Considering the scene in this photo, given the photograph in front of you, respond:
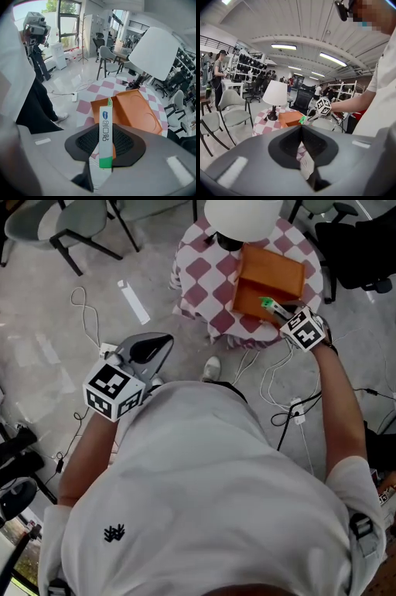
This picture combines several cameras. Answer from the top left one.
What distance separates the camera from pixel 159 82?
1.711 m

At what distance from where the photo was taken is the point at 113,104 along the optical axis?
28.7 cm

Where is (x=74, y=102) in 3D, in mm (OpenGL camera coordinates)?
(-470, -79, -1117)

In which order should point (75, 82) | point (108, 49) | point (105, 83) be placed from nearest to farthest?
1. point (105, 83)
2. point (108, 49)
3. point (75, 82)

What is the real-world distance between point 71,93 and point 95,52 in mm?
2537

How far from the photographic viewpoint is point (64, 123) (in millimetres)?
901

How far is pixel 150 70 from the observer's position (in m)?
0.146

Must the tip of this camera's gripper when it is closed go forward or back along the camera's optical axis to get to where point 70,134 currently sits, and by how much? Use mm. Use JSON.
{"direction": "back", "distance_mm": 46}

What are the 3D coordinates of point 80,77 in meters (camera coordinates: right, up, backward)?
(-0.500, 0.569, -1.541)

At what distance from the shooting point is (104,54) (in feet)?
3.471

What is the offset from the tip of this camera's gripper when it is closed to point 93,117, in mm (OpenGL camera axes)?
(-33, -41, -156)

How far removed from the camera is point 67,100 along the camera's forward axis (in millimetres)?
1132

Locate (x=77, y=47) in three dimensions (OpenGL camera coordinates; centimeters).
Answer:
(-99.9, 221.9, -201.9)

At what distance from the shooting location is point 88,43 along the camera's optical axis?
1.905 metres

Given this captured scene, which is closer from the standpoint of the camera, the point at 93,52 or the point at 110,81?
the point at 110,81

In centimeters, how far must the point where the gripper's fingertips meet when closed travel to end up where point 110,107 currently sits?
3.5

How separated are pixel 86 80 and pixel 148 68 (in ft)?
4.796

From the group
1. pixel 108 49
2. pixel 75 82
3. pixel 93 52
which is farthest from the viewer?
pixel 93 52

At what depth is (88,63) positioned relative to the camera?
204.0 cm

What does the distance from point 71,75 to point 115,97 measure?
1.672 metres

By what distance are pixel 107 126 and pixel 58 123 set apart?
113.1cm

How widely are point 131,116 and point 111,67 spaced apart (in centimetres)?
111.8

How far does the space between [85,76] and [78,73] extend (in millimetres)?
256

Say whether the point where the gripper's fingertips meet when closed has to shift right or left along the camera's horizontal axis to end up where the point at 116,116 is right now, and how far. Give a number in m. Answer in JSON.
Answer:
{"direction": "right", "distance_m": 0.078}

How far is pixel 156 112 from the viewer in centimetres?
26.3

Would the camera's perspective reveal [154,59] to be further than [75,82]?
No

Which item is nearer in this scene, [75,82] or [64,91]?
[64,91]
